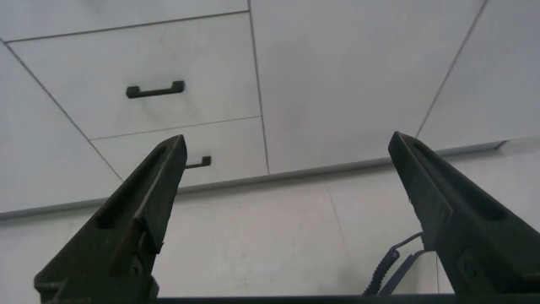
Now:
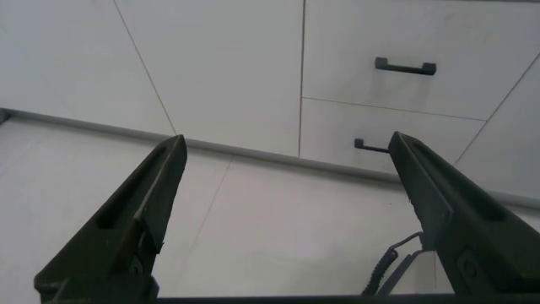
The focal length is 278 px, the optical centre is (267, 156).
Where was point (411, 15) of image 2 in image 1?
[124, 42]
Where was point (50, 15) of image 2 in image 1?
out of view
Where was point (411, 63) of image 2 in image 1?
[161, 85]
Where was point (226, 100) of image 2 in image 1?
[12, 165]
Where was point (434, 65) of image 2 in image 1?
[181, 82]
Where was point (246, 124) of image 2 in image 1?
[54, 181]
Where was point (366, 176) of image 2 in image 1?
[215, 188]
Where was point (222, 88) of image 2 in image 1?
out of view
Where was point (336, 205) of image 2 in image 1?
[188, 229]
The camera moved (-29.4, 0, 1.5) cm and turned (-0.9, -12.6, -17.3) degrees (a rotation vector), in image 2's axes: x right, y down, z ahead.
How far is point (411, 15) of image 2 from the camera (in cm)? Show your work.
Match in image 1: (124, 42)
Lens distortion: small
Without the rotation = (124, 42) rotated by (0.9, 12.6, 17.3) degrees = (230, 19)
Disparity in x = 230 - 411 = -181 px
Pixels from centre = 230 - 267 = -37 px
Depth = (focal length · move right - pixels from centre · move ahead) / disparity = (278 · (-29.4) - (-37) · 1.5) / (-181) = (-8173.2 - (-55.5)) / (-181) = -8117.7 / (-181) = 44.8 cm
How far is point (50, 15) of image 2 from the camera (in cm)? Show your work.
Match in image 1: out of view, so can't triangulate
Estimated depth ≈ 62.1 cm
